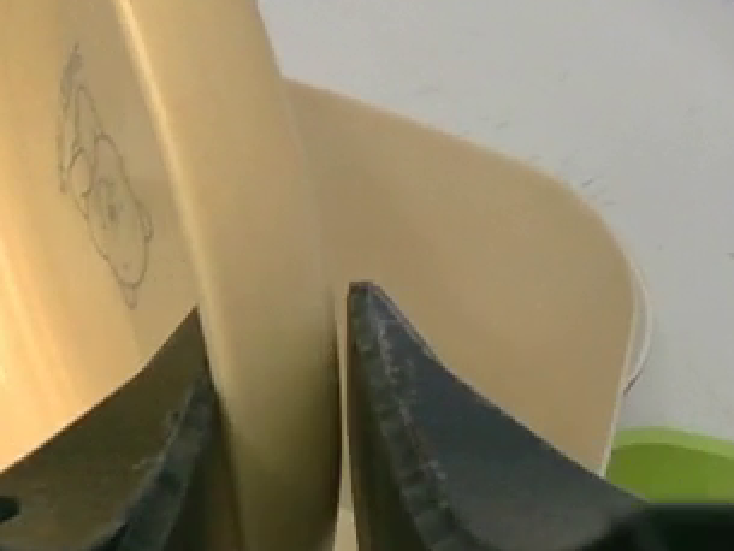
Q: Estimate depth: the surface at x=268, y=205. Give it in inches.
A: It's about 4.4 inches away.
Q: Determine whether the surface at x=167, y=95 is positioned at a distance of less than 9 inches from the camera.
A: Yes
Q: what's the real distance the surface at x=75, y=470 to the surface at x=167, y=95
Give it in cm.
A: Around 3.9 centimetres.
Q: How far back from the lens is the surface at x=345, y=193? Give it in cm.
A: Its depth is about 35.0 centimetres.
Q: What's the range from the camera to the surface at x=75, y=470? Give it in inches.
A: The depth is 3.3 inches.
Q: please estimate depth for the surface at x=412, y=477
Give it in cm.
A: Depth: 8.4 centimetres.
